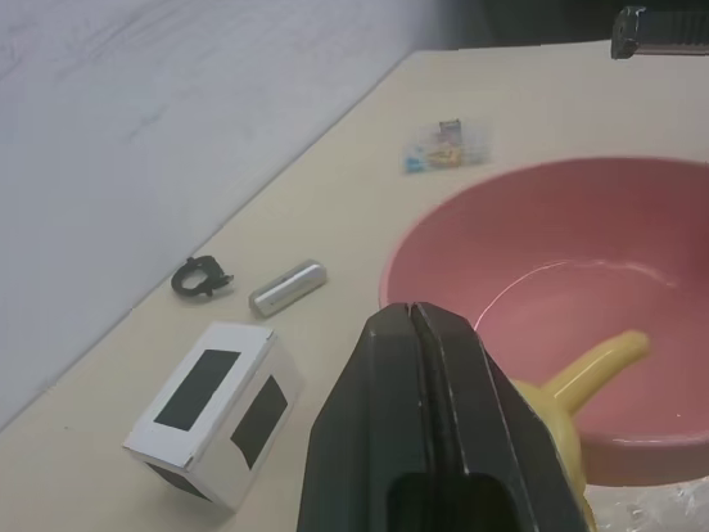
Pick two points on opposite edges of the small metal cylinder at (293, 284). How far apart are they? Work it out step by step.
Actual size ≈ 7.3 cm
Endpoints: (252, 310), (323, 267)
Apparent size = sqrt((323 - 252)^2 + (310 - 267)^2) = 83 px
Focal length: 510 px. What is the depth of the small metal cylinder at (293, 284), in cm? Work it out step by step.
Depth = focal length * actual size / apparent size = 510 * 7.3 / 83 = 44.9 cm
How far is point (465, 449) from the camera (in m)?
0.059
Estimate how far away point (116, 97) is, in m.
0.510
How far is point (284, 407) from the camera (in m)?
0.359
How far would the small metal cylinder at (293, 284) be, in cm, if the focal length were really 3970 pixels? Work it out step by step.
Depth = focal length * actual size / apparent size = 3970 * 7.3 / 83 = 349.2 cm
